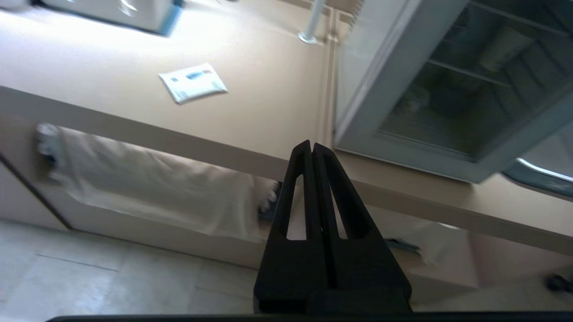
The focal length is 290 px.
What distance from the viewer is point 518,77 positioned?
0.612 meters

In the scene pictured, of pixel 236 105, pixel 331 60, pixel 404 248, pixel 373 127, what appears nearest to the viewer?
pixel 373 127

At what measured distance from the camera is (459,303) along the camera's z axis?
4.967 ft

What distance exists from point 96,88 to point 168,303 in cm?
96.0

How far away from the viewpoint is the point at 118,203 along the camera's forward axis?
98.1cm

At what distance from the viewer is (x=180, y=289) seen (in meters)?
1.247

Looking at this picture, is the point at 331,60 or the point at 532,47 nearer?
the point at 532,47

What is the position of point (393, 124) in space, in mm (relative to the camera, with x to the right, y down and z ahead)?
(242, -95, 667)

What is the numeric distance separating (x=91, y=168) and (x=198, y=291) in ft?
2.191

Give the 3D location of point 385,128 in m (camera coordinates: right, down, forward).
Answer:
(0.214, -0.081, 0.638)

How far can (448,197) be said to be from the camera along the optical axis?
0.678 m

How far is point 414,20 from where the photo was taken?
0.415 meters

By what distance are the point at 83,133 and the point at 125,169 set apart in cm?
15.9

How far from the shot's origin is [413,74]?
1.600ft

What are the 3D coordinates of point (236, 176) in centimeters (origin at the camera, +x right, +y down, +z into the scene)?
(-15.8, 3.4, 91.3)

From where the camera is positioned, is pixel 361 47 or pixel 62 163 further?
pixel 62 163

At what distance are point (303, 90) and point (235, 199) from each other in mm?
420

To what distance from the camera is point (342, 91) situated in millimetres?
697

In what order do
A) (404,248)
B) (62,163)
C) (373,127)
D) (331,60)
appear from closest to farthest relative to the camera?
(373,127)
(331,60)
(62,163)
(404,248)

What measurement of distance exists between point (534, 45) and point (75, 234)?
1652 mm

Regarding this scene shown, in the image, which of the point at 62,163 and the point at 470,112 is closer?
the point at 470,112

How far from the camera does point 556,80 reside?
0.533 meters

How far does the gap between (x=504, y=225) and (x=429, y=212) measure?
0.185 metres
